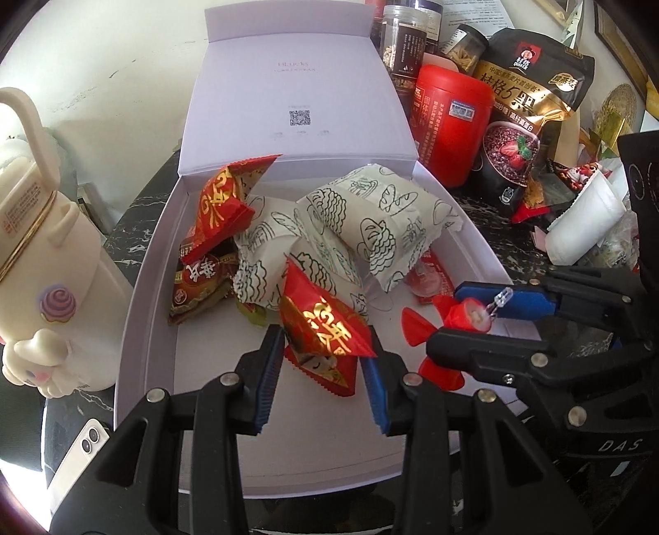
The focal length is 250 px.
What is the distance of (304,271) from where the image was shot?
0.121 metres

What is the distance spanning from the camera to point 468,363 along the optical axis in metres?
0.082

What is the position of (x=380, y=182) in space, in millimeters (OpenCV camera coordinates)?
(39, -54, 158)

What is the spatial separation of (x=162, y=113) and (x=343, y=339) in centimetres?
58.7

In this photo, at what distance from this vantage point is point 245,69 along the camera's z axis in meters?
0.212

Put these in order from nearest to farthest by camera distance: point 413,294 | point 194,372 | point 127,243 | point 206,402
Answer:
point 206,402
point 194,372
point 413,294
point 127,243

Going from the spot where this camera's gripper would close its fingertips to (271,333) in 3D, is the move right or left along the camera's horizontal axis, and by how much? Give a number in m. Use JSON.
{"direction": "left", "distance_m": 0.023}

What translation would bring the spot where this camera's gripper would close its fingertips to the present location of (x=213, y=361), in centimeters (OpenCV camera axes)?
(-7.0, 2.9, 1.4)

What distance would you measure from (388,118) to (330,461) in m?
0.290

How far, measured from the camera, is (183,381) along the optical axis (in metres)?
0.133

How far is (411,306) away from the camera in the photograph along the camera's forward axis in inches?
7.06

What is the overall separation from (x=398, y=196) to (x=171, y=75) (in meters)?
0.522

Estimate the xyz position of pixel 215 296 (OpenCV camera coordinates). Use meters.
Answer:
(-0.067, 0.021, 0.149)

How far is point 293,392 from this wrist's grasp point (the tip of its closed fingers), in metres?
0.046

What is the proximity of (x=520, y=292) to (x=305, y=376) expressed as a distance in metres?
0.131

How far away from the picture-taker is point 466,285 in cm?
12.2

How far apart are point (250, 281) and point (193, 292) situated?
0.056 metres

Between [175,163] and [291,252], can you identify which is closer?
[291,252]

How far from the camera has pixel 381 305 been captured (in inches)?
7.05

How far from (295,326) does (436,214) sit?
4.39 inches

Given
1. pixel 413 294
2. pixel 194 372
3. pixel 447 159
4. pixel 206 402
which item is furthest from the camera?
pixel 447 159

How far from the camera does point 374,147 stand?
0.214 m

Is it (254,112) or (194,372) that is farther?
(254,112)

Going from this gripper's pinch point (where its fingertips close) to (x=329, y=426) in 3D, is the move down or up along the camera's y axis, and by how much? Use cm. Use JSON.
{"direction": "down", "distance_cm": 5.9}

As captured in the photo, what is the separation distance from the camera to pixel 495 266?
14.1cm

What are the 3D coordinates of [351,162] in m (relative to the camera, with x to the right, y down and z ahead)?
(0.026, -0.091, 0.213)

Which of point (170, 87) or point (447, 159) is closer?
point (447, 159)
